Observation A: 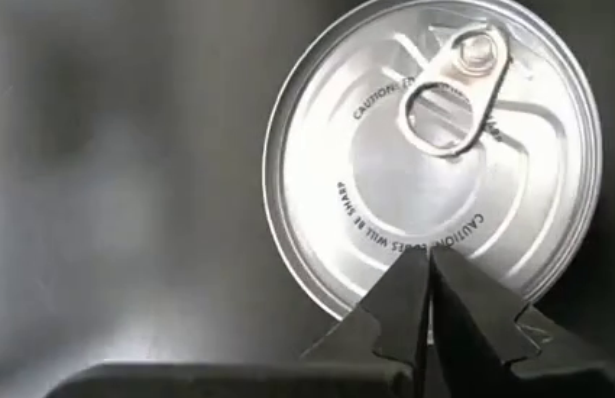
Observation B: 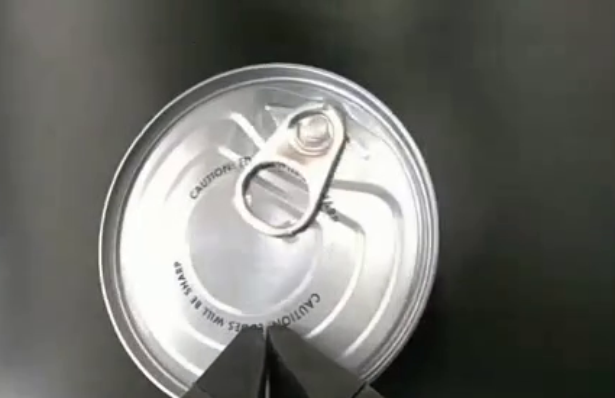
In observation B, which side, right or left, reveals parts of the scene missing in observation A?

right

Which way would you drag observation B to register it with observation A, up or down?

up

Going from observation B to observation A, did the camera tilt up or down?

down

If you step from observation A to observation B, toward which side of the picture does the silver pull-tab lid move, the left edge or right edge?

left edge

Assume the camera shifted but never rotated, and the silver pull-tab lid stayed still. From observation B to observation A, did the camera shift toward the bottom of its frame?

yes

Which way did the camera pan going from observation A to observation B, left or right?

right

